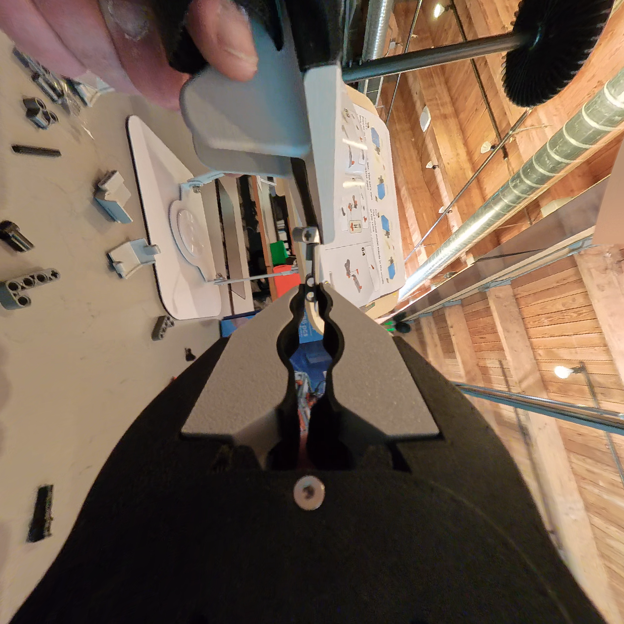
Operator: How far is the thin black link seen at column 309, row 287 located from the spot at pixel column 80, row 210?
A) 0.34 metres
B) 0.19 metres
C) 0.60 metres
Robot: B
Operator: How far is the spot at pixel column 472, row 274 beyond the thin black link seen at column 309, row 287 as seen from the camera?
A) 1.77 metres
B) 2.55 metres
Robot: B
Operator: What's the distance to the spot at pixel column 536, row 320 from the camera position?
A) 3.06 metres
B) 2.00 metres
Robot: A
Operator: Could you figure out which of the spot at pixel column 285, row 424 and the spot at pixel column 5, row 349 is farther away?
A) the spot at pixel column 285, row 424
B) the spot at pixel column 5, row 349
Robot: B
